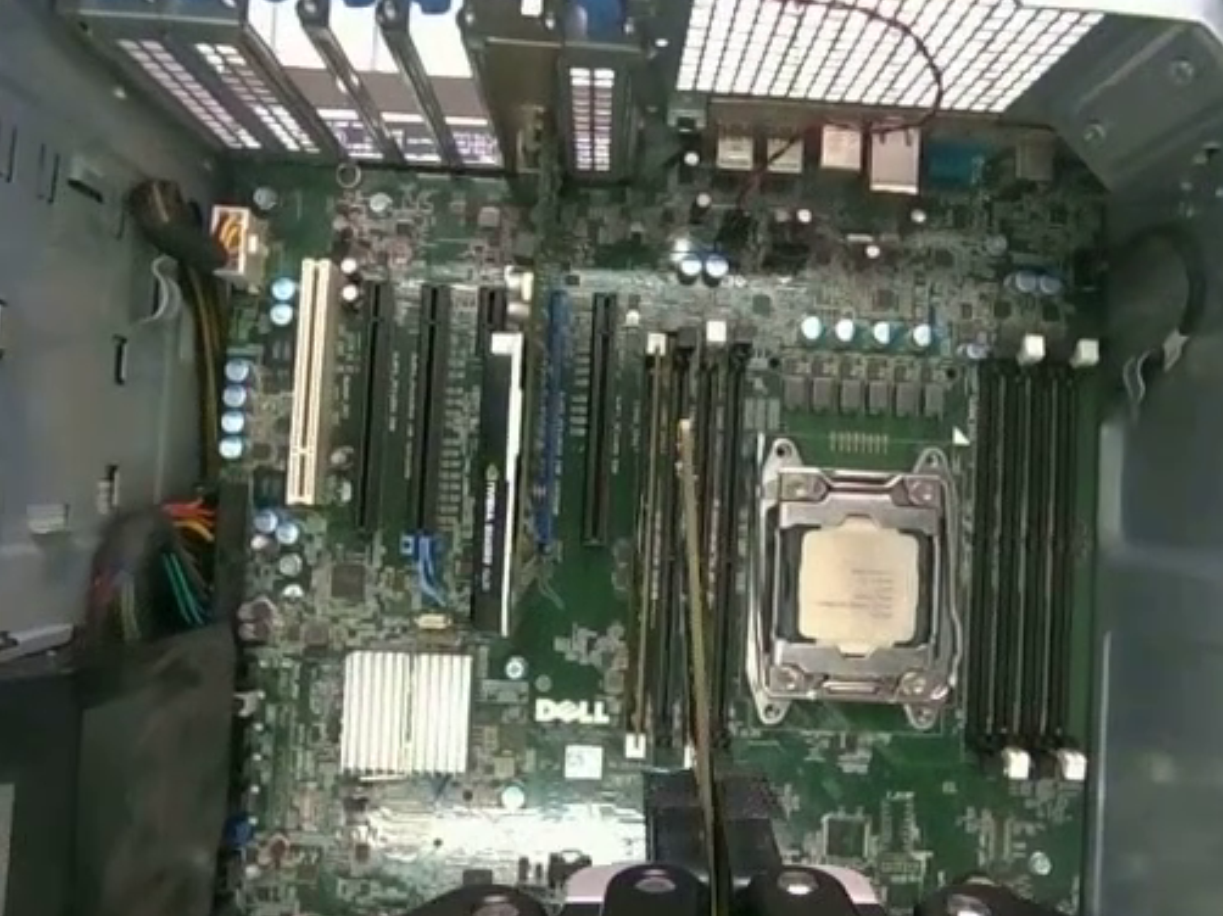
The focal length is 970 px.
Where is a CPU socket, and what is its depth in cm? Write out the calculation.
Pixel: (861, 585)
Edge pixels: (853, 471), (853, 700)
Apparent size = 700 − 471 = 229 px
Actual size ≈ 8.2 cm
Distance from the camera = focal length × actual size / apparent size = 970 × 8.2 / 229 = 34.7 cm
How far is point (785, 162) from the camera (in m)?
0.344
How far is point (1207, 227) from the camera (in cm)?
30.2
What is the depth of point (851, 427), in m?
0.355
